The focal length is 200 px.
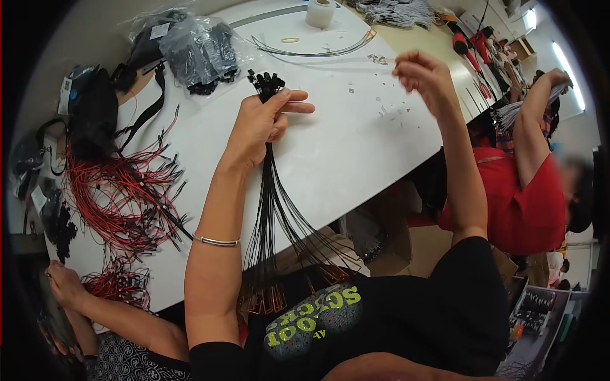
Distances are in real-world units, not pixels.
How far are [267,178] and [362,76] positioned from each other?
0.270 metres

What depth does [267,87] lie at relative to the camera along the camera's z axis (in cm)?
22.6

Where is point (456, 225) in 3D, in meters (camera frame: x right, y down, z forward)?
(0.274, 0.058, 0.279)

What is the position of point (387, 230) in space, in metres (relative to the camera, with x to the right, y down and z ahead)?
(0.445, 0.200, 1.016)

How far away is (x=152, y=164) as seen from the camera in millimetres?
252

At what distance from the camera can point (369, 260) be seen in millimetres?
1025

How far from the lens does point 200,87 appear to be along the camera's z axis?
27.0 centimetres

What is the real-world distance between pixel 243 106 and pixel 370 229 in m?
0.978

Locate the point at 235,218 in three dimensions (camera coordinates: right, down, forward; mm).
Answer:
(-89, 30, 232)

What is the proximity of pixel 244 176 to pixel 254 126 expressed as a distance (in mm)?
62

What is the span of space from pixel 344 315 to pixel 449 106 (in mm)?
327

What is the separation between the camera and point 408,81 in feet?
0.752

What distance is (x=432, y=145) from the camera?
1.111 feet

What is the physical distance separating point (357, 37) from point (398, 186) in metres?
0.695

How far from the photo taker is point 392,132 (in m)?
0.325

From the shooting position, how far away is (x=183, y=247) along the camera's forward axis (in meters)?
0.246

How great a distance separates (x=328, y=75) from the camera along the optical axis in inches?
12.42
